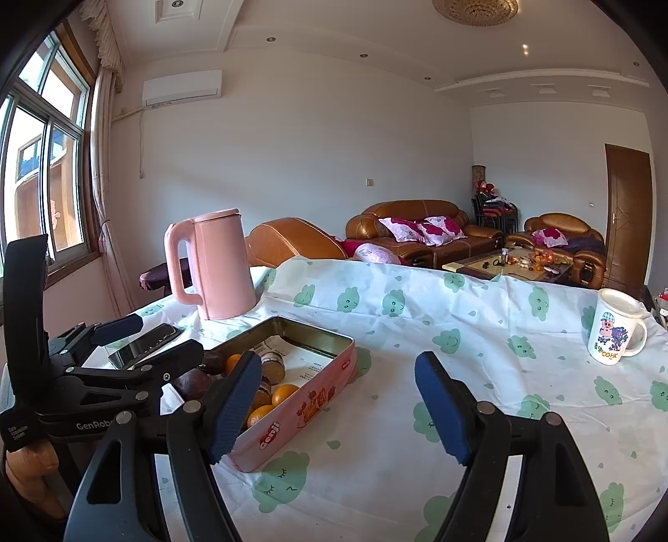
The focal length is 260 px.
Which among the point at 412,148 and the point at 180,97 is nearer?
the point at 180,97

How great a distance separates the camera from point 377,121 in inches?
109.52

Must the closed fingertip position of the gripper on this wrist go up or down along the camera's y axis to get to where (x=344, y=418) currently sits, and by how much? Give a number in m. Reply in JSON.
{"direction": "down", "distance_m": 0.103}

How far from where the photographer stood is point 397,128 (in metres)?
2.955

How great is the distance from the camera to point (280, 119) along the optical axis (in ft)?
7.303

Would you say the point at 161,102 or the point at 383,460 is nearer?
the point at 383,460

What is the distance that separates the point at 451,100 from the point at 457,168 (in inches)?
52.83

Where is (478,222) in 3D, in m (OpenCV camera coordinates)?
(2.361, -1.088, 3.720)

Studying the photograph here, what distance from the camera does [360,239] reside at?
8.910 ft

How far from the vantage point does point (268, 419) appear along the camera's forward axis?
197 millimetres

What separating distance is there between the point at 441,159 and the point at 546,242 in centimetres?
206.9

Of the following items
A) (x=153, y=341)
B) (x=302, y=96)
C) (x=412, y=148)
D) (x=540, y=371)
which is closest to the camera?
(x=540, y=371)

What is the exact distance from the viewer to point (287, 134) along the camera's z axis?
231.3 cm

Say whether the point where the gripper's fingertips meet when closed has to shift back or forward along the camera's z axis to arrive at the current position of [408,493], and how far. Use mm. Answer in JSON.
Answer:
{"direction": "forward", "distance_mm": 25}

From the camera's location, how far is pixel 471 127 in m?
3.706

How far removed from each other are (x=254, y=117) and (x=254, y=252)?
1.516 m

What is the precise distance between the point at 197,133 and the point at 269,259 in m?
1.594

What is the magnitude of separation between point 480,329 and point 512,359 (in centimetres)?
8.9

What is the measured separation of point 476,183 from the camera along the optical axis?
380.0cm

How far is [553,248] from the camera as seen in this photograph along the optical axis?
2367mm

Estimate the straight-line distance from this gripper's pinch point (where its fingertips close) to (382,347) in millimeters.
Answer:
251

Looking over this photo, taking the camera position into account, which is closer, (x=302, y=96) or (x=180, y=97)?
(x=180, y=97)

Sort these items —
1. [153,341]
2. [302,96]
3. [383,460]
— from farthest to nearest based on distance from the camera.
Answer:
1. [302,96]
2. [153,341]
3. [383,460]

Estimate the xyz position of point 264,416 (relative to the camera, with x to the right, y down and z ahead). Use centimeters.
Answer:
(-6.3, 11.2, 19.5)

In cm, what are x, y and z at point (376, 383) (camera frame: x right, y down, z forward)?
(4.8, 11.8, 29.6)

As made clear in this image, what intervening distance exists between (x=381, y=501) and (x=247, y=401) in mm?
158

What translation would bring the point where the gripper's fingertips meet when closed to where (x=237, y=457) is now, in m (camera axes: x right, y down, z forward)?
(-0.086, 0.108, 0.041)
